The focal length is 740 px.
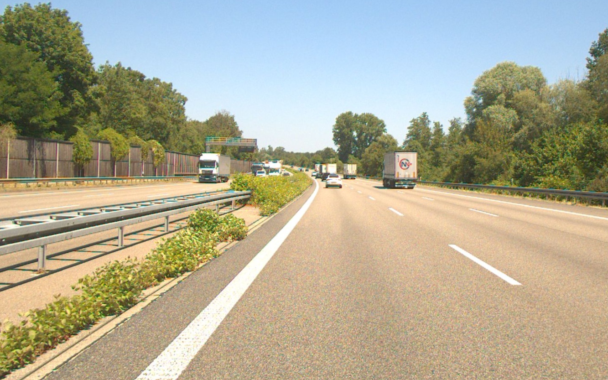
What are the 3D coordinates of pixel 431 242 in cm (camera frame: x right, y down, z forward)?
(292, 115, 1675)

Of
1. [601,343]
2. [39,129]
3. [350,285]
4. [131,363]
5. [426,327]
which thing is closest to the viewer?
[131,363]

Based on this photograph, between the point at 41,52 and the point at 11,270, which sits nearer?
the point at 11,270

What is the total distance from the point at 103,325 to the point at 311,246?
27.5 ft

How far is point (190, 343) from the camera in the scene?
6751 millimetres

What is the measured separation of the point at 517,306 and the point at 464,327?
1509 mm

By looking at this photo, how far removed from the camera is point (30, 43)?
64.6 meters

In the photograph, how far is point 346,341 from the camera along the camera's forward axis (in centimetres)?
690

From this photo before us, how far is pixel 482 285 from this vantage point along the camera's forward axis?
10.2 meters

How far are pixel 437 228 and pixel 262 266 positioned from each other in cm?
992

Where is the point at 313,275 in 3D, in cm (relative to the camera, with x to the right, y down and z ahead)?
(14, 124, 1123)

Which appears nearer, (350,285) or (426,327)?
(426,327)

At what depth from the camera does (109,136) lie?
80638 millimetres

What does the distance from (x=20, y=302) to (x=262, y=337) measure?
3383mm

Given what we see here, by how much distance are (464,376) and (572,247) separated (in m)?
11.1

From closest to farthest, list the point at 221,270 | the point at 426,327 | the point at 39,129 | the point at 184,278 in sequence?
the point at 426,327 → the point at 184,278 → the point at 221,270 → the point at 39,129

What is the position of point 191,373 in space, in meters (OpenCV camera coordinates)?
(-0.85, 1.34, 5.75)

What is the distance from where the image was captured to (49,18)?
2834 inches

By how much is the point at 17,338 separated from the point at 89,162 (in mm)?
66005

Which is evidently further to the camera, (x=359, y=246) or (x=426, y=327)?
(x=359, y=246)

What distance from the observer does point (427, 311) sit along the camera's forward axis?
821cm

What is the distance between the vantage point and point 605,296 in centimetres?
929

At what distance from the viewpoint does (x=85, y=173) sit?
74620mm
